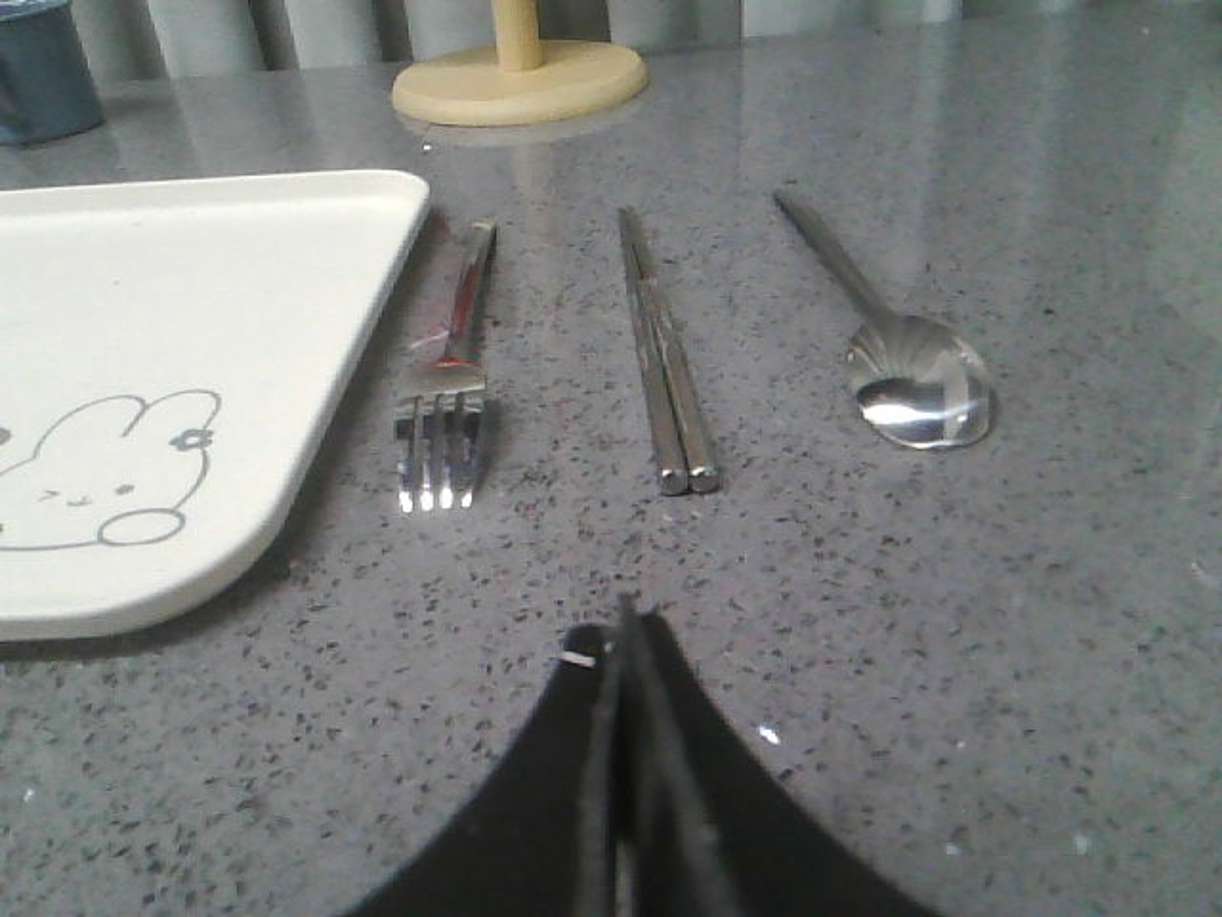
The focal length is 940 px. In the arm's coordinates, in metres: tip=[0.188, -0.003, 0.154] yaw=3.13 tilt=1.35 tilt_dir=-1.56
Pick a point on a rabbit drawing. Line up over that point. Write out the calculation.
Rabbit drawing: at (105, 469)
Going straight down, the gripper lands at: (664, 916)
Error right in the picture: about -0.141 m
Error up in the picture: about 0.124 m
Picture right, in the arm's axes = (cos(yaw), sin(yaw)) = (cos(3.13), sin(3.13)) = (-1.000, 0.012)
Picture up, in the arm's axes = (-sin(yaw), cos(yaw)) = (-0.012, -1.000)
Move = error right * picture right + error up * picture up = -0.141 * (-1.000, 0.012) + 0.124 * (-0.012, -1.000) = (0.140, -0.126) m
New position = tip + move = (0.188, -0.003) + (0.140, -0.126) = (0.328, -0.129) m
Length of the move = sqrt(0.140^2 + (-0.126)^2) = 0.188 m
Lined up before the move (within 0.02 m)? 0.188 >= 0.02, so no
